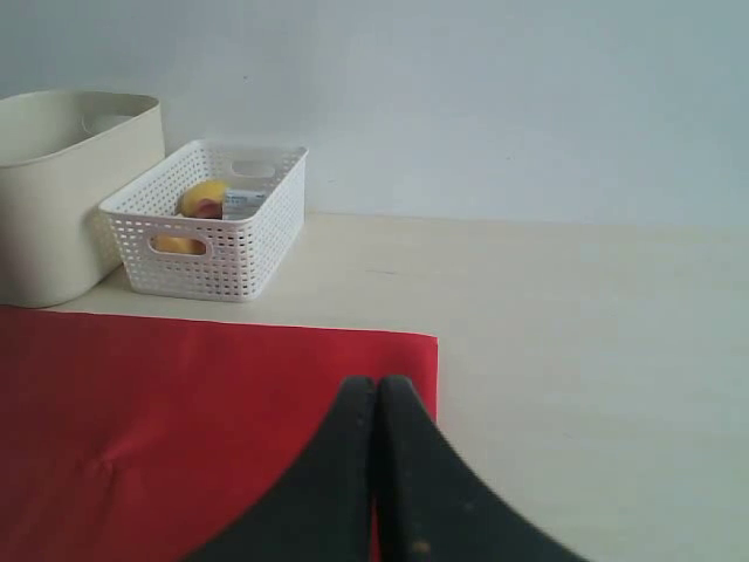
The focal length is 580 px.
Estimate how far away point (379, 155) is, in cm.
68.4
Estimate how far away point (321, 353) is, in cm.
45.5
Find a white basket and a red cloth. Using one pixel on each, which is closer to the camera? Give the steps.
White basket: at (246, 251), depth ≈ 51.9 cm
Red cloth: at (146, 427), depth ≈ 39.5 cm
Depths: 39.5 < 51.9
Answer: red cloth
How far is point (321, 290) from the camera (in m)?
0.567
